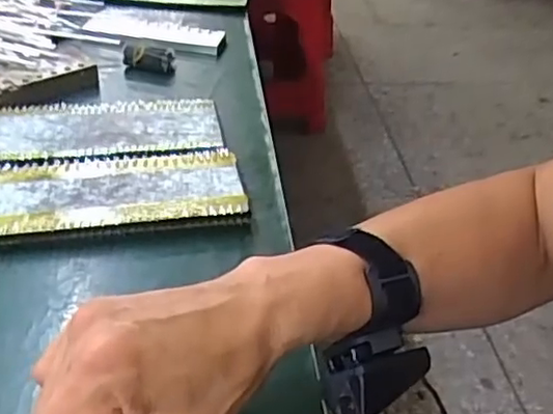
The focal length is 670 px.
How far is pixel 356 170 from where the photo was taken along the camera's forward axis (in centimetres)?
192.2

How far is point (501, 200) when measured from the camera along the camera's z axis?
1.371 feet

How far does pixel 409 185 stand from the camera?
1.886 meters

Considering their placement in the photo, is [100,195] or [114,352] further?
[100,195]

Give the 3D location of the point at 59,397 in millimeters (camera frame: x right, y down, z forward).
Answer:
(-89, 79, 275)

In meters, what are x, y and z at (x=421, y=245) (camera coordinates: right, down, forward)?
(0.082, 0.022, 0.382)

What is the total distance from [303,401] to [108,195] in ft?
0.724

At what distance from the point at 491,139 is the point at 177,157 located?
71.02 inches

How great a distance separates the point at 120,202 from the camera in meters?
0.489

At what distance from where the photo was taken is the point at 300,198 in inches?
70.09

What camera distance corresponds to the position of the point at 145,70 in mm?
673

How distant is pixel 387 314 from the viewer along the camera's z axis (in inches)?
14.12

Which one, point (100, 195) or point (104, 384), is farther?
point (100, 195)

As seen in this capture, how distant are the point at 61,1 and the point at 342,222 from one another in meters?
1.118

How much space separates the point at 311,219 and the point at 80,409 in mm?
1460

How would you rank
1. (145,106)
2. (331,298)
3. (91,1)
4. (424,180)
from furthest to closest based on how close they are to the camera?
(424,180) > (91,1) > (145,106) > (331,298)

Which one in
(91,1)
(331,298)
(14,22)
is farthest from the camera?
(91,1)

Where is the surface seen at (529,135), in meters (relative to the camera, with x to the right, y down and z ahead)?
(0.837, -0.235, 2.234)

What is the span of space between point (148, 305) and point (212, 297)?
0.030 metres

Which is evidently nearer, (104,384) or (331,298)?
(104,384)

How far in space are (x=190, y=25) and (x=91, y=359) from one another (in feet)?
1.804

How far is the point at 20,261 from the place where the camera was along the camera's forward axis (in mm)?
452

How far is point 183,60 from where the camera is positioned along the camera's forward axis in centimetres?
69.5
